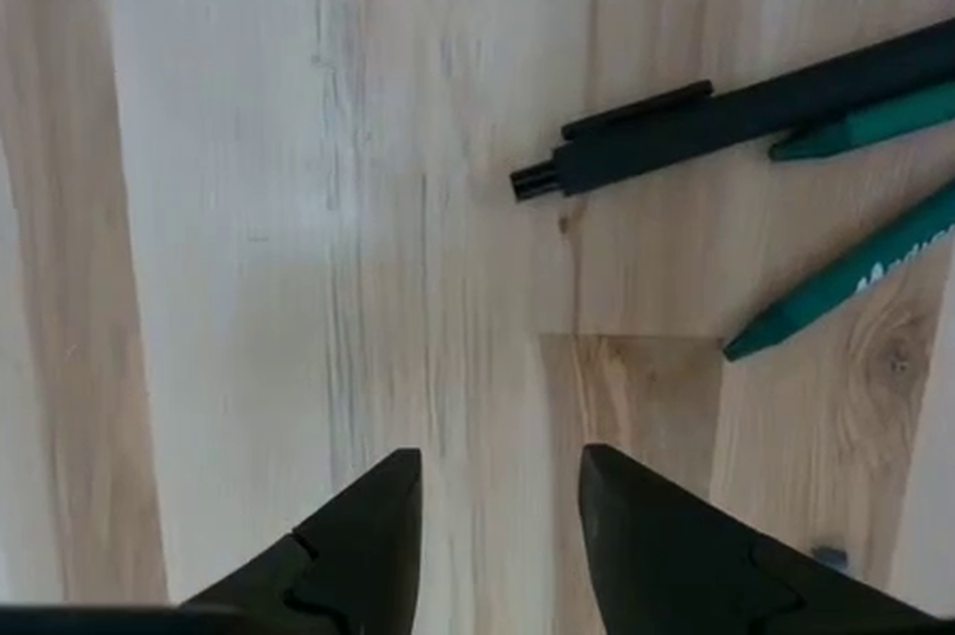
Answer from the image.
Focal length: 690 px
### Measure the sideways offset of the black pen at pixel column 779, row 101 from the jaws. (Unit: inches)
Right 2.1 in.

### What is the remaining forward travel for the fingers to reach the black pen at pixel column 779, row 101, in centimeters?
4.3 cm.

